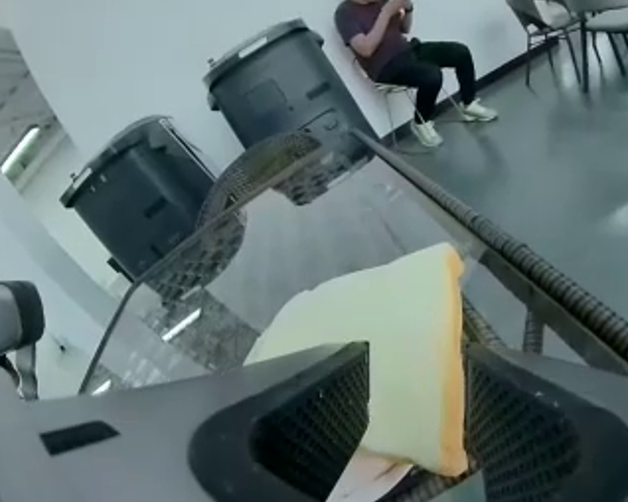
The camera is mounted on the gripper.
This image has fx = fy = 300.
Query: What is the depth value of the surface at (x=449, y=115)?
Result: About 1.924 m
Query: Depth reading at the person near (x=395, y=40)?
Result: About 1.487 m
Query: Camera-wise, the surface at (x=476, y=6) or the surface at (x=301, y=48), which is closer?
Result: The surface at (x=301, y=48)
Query: The surface at (x=597, y=327) and the surface at (x=551, y=214): which of them is farther from the lens?
Result: The surface at (x=551, y=214)
Query: What distance is the surface at (x=253, y=230) from the camera at?
Result: About 0.496 m
Query: camera to the surface at (x=569, y=182) distance pls
Result: About 0.883 m
